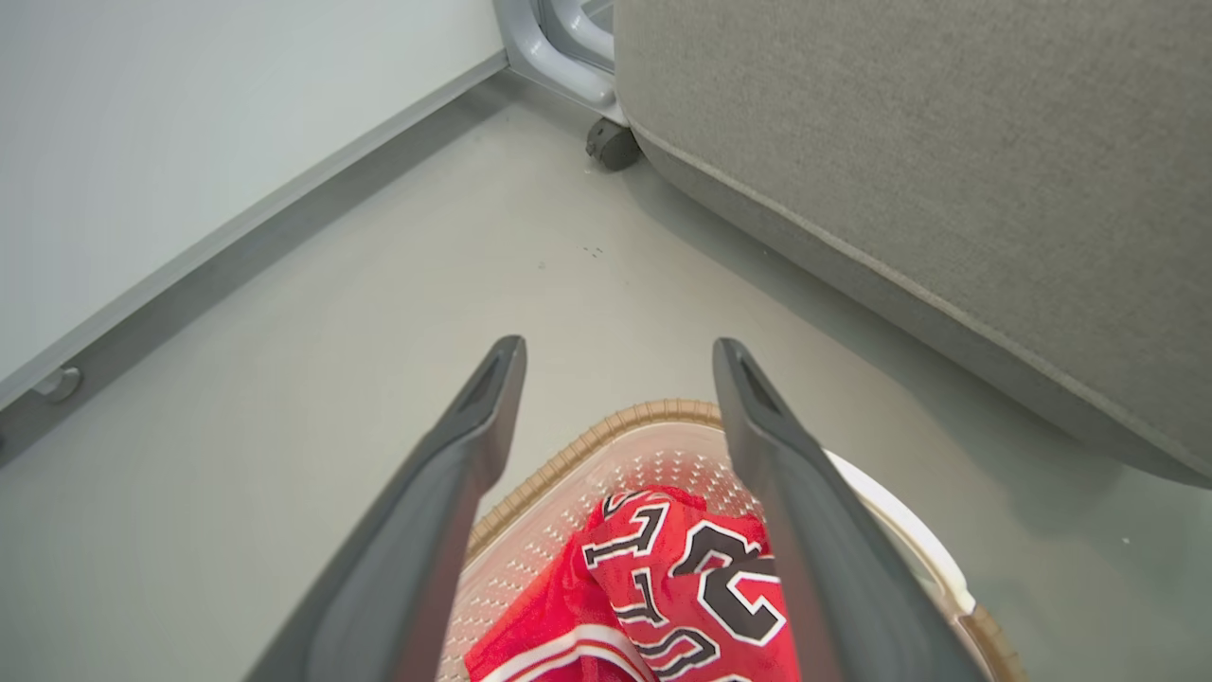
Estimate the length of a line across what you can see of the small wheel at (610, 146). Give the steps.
Actual size: about 6.1 cm
Edge pixels: (597, 120), (622, 170)
Size in pixels = sqrt((622 - 597)^2 + (170 - 120)^2) = 56 px
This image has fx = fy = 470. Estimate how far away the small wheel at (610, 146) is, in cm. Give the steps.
Distance from the camera = focal length * actual size / size in pixels = 470 * 6.1 / 56 = 51.2 cm
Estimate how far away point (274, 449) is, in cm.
39.2
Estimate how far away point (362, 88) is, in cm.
44.8
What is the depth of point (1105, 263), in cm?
21.4
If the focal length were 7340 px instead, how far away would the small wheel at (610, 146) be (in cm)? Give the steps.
Distance from the camera = focal length * actual size / size in pixels = 7340 * 6.1 / 56 = 799.5 cm
